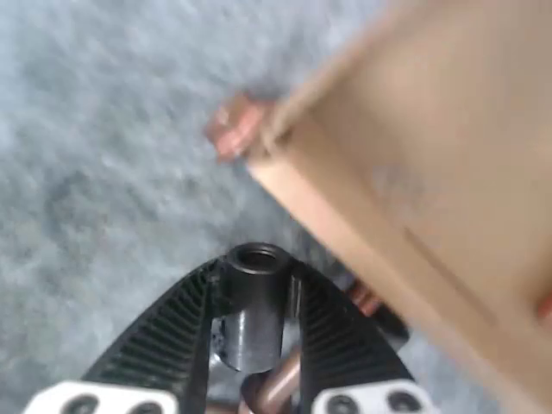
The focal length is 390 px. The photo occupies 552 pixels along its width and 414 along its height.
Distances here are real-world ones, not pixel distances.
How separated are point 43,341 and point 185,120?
0.304ft

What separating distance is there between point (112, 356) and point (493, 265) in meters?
0.112

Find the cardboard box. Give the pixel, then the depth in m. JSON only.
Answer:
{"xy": [414, 172], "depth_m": 0.115}

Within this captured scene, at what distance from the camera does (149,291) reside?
0.127 meters

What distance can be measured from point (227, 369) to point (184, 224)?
56mm

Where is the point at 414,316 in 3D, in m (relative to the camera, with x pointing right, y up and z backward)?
(0.028, -0.024, -0.085)

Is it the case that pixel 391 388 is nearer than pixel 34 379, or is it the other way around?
pixel 391 388

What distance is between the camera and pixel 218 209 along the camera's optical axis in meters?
0.118

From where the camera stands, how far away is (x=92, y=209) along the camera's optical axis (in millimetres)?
118

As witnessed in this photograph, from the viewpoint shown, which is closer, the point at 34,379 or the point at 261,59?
the point at 261,59

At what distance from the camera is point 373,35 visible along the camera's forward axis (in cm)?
10.1

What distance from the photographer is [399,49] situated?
103 millimetres

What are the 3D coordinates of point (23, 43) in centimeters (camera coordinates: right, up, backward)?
(-6.7, 4.2, -9.9)

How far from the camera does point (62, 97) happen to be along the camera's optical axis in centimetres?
10.6

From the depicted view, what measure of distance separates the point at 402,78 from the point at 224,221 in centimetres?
6.5

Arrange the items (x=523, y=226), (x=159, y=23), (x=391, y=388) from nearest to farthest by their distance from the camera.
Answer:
(x=391, y=388)
(x=159, y=23)
(x=523, y=226)

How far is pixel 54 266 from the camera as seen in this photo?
124mm

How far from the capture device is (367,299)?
12.3 centimetres
